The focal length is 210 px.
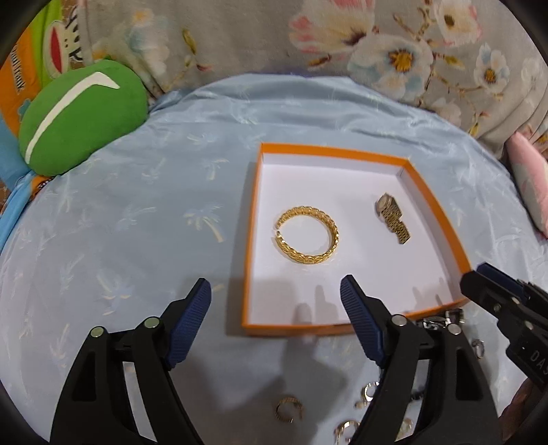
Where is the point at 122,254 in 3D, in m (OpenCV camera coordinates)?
(-0.148, 0.031, 0.164)

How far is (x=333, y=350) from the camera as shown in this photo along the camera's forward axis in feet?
0.40

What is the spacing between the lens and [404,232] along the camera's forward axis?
18.6 centimetres

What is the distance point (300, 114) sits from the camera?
351 mm

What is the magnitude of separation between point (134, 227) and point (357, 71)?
0.52 metres

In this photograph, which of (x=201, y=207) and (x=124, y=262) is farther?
(x=201, y=207)

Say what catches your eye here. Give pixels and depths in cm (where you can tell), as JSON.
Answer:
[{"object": "orange-rimmed box lid", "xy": [432, 192]}, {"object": "green cushion", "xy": [82, 115]}, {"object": "pale blue palm-print cloth", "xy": [136, 212], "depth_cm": 20.1}, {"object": "gold braided bangle", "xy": [307, 234]}, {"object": "gold link watch", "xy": [391, 217], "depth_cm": 19.9}]

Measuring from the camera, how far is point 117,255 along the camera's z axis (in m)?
0.16

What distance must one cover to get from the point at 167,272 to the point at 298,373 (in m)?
0.13

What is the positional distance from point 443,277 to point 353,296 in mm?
153

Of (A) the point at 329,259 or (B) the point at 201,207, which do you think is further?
(B) the point at 201,207

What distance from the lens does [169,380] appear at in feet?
0.15

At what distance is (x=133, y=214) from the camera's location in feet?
0.65

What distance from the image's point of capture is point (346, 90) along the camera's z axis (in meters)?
0.34

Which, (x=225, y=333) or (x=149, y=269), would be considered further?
(x=149, y=269)

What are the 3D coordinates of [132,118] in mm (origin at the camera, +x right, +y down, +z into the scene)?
(-311, -228, 341)

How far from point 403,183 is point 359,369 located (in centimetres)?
24.4

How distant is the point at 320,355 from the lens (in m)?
0.12
